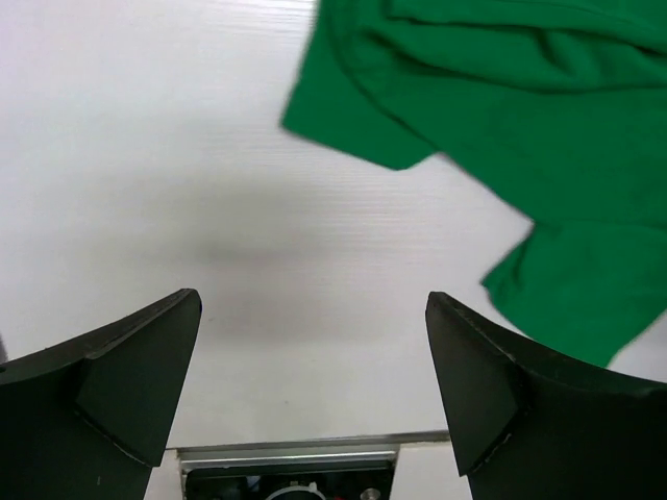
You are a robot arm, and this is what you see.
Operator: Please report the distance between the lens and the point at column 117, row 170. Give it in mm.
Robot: approximately 265 millimeters
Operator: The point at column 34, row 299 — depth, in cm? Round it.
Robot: approximately 29 centimeters
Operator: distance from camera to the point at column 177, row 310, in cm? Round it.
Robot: approximately 13 centimeters
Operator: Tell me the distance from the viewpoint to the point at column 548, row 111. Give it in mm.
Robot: approximately 285 millimeters
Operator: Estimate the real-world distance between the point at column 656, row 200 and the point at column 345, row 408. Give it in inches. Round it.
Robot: approximately 12 inches
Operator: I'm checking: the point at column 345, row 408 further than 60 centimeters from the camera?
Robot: no
